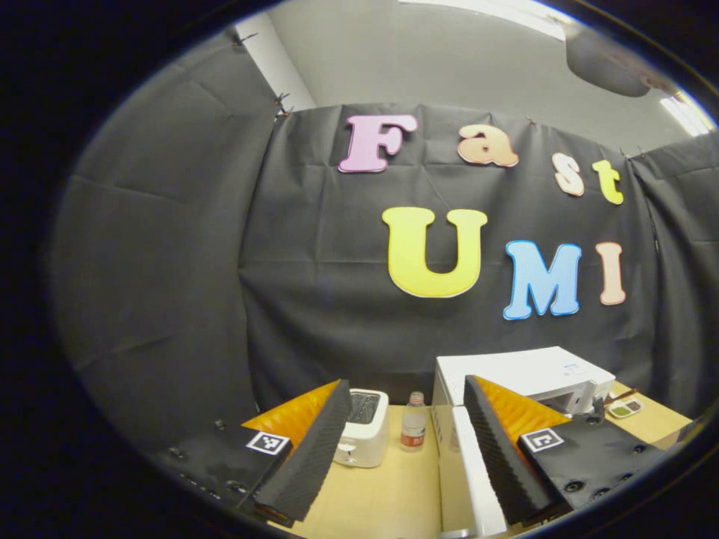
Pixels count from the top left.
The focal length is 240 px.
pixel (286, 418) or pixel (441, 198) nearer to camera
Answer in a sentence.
Of pixel (286, 418) and pixel (441, 198), nearest the camera position is pixel (286, 418).
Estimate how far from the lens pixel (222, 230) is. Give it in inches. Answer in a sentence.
Pixel (222, 230) is at a depth of 26.4 in.
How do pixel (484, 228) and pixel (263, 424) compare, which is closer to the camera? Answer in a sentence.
Between pixel (484, 228) and pixel (263, 424), the lens is nearest to pixel (263, 424).
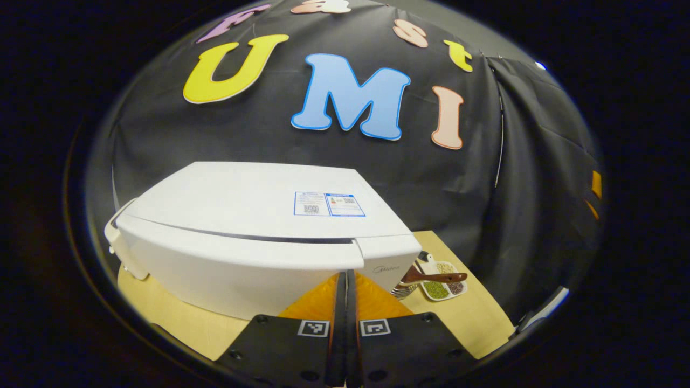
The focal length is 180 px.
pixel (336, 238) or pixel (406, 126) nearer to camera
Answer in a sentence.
Of pixel (336, 238) and pixel (406, 126), nearest the camera position is pixel (336, 238).
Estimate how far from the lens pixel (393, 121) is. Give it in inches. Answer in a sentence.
Pixel (393, 121) is at a depth of 19.4 in.
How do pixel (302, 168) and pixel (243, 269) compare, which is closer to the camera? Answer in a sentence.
Between pixel (302, 168) and pixel (243, 269), the lens is nearest to pixel (243, 269).
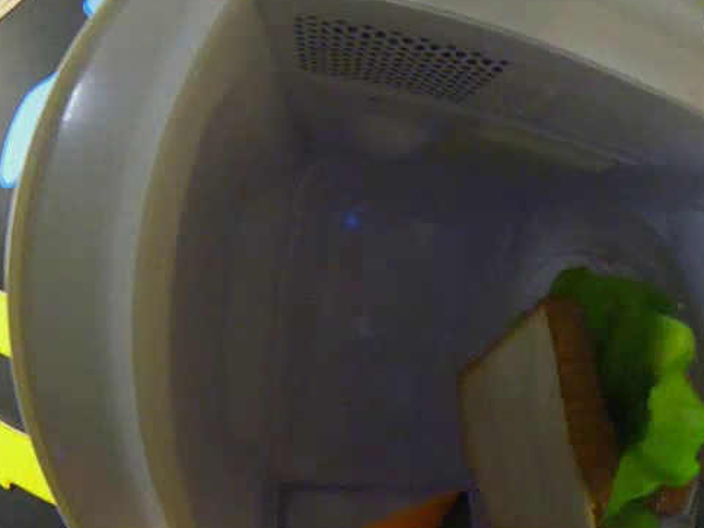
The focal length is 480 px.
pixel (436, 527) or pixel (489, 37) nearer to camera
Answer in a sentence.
Of pixel (436, 527) and pixel (489, 37), nearest the camera position is pixel (489, 37).
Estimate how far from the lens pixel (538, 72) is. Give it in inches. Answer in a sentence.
Pixel (538, 72) is at a depth of 3.8 in.
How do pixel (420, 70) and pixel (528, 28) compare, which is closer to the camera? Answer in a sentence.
Between pixel (420, 70) and pixel (528, 28), the lens is nearest to pixel (528, 28).
